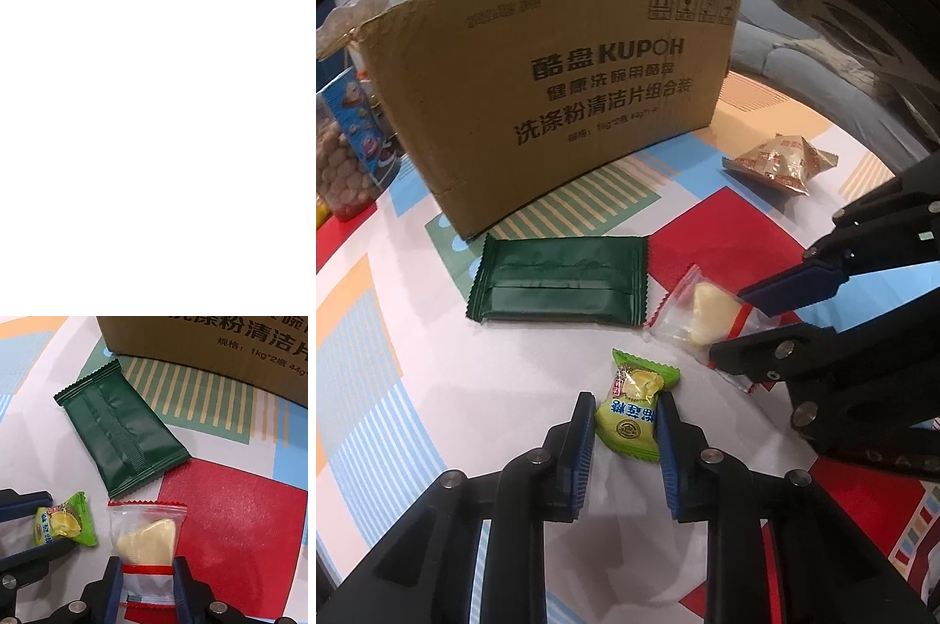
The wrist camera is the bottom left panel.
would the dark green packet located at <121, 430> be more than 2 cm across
Yes.
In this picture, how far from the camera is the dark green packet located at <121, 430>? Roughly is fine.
0.14 m.
